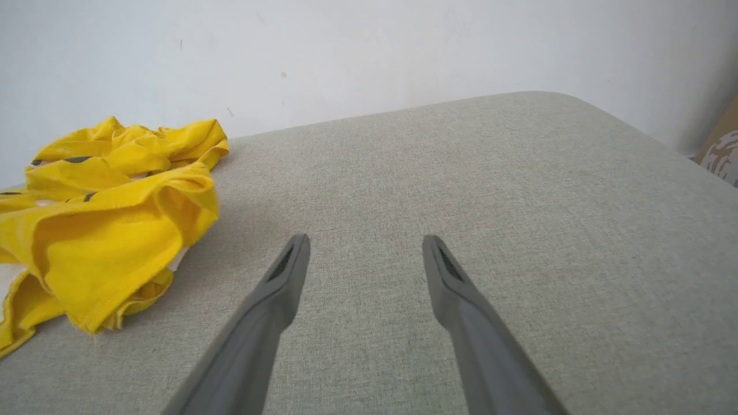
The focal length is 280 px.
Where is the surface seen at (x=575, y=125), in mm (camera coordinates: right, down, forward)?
(228, -88, 304)

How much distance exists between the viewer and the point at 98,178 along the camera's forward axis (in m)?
0.236

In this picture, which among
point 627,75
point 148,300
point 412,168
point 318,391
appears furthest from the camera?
point 627,75

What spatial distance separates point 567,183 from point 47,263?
1.193 feet

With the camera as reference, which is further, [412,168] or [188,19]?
[188,19]

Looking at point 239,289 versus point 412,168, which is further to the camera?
point 412,168

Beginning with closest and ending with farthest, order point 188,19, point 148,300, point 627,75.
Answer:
point 148,300 < point 188,19 < point 627,75

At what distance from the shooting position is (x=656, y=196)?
8.15 inches

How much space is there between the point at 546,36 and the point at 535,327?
21.09 inches

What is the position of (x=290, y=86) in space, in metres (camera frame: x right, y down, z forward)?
(-0.138, -0.218, 0.518)

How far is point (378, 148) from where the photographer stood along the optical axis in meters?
0.307

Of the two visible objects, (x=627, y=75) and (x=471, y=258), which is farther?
(x=627, y=75)

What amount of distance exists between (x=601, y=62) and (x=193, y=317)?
722 mm

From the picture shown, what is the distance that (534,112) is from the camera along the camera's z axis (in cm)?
34.1

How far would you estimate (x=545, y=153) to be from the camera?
264 millimetres

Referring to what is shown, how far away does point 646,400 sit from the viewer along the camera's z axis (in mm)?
119

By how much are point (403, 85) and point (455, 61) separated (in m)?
0.100

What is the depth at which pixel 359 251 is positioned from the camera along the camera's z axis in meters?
0.197

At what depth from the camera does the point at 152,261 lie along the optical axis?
17.1 centimetres

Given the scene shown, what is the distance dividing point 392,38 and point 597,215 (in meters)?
0.418

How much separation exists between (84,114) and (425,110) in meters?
0.644

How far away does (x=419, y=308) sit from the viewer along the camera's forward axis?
0.163 metres

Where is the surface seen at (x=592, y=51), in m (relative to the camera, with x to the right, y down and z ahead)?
(0.408, -0.281, 0.495)
